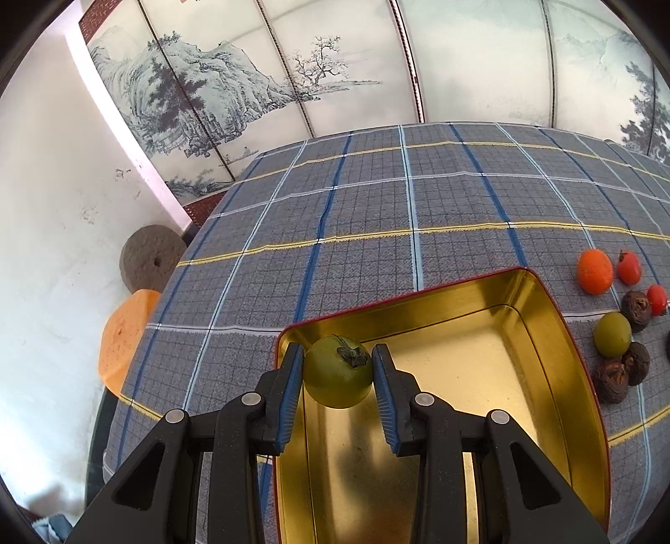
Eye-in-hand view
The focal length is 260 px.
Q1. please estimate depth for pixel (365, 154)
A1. I'd estimate 15.3 inches.

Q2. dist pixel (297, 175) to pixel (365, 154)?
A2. roughly 4.7 inches

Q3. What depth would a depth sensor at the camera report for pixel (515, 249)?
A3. Close to 7.8 inches.

